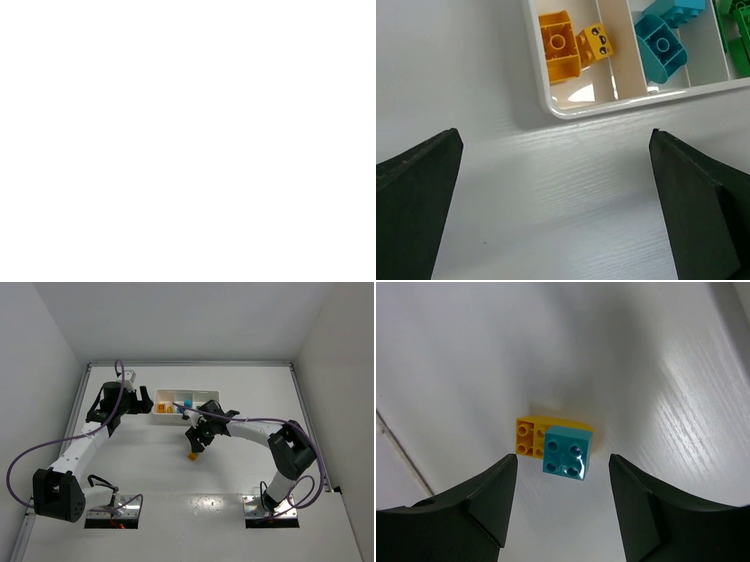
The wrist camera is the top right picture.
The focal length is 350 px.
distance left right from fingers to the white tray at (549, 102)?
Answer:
0.007 m to the left
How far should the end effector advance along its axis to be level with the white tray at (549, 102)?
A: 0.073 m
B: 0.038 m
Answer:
A
